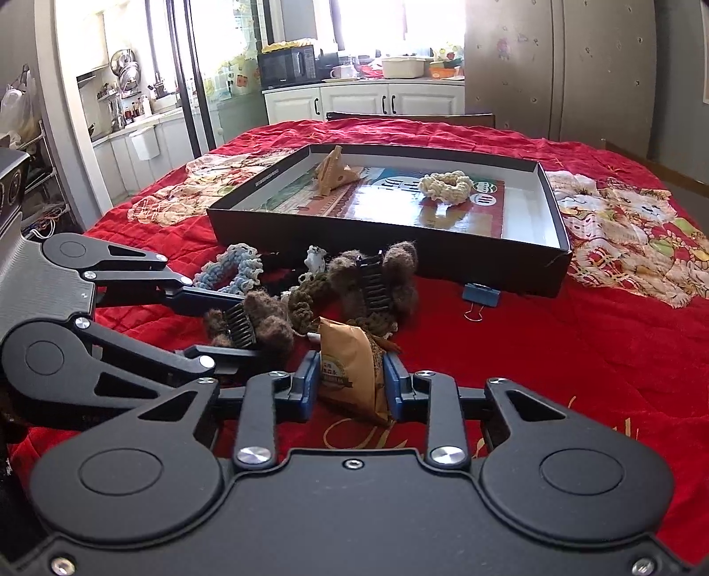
Input: does point (144,173) sit further than 610 centimeters away from the lens
A: No
B: Yes
Output: A
Input: How far is point (448,52) from where the picture was taken?
A: 396 centimeters
B: 248 centimeters
C: 156 centimeters
Output: C
Input: Estimate how far point (110,155) lies from point (271,187) in the physical scene.
A: 680 centimeters
B: 372 centimeters
Output: B
Input: what depth is point (207,185) at
A: 100 centimeters
B: 48 centimeters
Output: B
